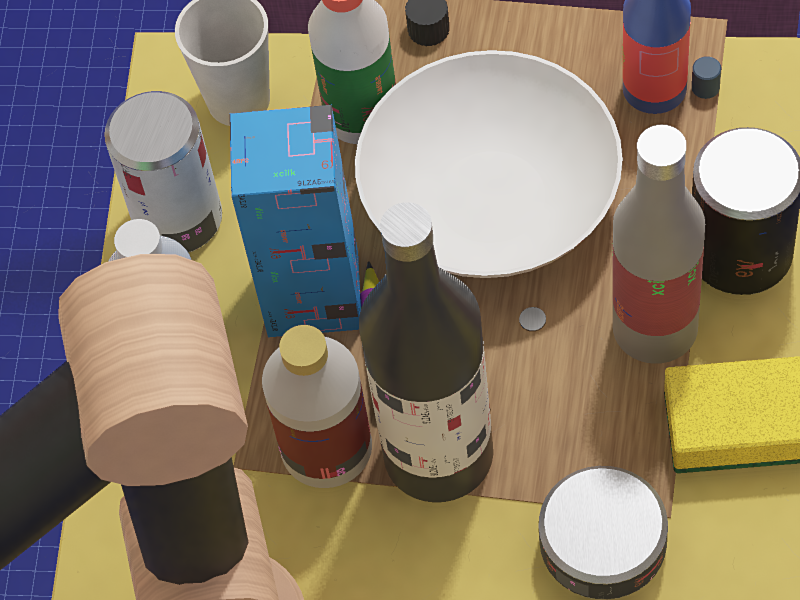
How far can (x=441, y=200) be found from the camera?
1.720 m

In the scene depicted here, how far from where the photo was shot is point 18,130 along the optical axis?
270.3cm

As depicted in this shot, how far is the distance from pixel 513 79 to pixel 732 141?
0.657ft

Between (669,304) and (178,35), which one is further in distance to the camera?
(178,35)

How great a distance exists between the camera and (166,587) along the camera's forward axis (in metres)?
1.405

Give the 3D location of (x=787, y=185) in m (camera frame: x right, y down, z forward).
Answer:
(0.259, -0.077, 1.580)

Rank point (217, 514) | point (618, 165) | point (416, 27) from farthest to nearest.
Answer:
point (416, 27), point (618, 165), point (217, 514)

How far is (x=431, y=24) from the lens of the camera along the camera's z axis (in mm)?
1771

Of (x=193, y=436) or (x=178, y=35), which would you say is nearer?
(x=193, y=436)

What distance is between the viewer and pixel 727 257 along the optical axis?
1622 mm

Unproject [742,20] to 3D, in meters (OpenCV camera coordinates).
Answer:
(0.331, -0.270, 2.277)

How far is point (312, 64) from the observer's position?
1.796m

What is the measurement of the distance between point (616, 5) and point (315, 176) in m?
0.823

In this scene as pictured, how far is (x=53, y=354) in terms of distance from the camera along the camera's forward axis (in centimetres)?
255.3

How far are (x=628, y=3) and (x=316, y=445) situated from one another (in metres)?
0.390

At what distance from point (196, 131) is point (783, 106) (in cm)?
44.0

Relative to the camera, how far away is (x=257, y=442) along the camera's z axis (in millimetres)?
1638
